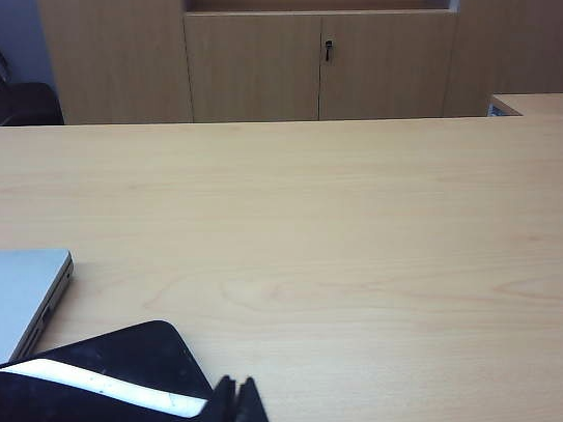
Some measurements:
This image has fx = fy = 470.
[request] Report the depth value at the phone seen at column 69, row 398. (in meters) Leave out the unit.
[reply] 0.249
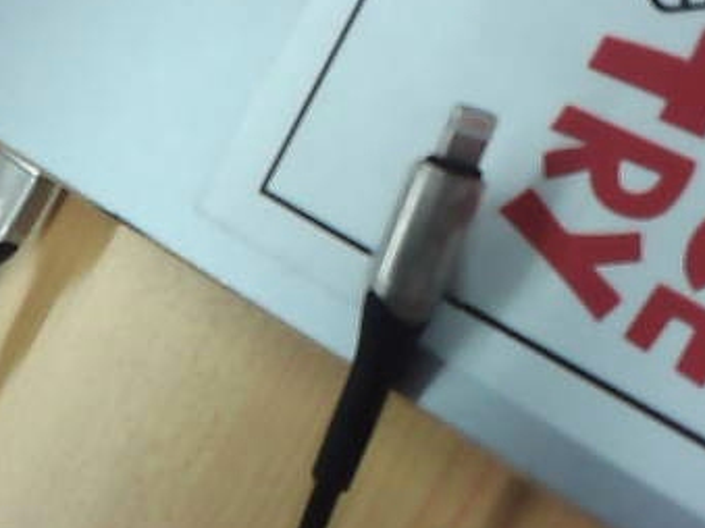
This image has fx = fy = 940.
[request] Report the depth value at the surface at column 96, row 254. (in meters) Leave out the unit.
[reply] 0.173
